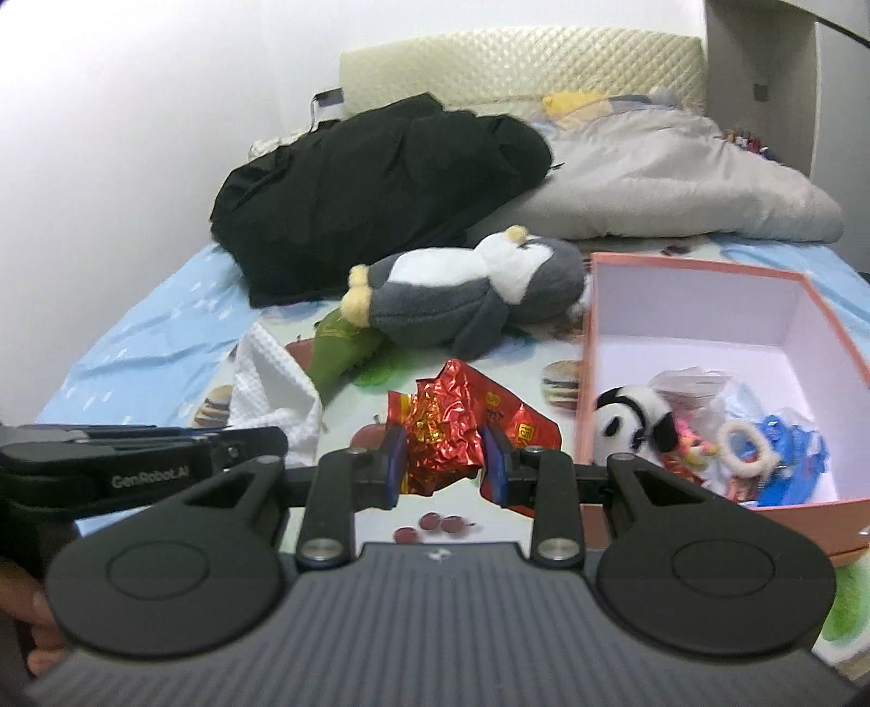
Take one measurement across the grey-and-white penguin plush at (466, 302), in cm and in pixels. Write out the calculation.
Real span ≈ 14.9 cm
Opposite edges: (453, 247), (479, 356)
Apparent span = √((479 - 453)² + (356 - 247)²) = 112 px
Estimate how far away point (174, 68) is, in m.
1.119
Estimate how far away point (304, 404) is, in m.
0.200
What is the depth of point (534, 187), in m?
0.649
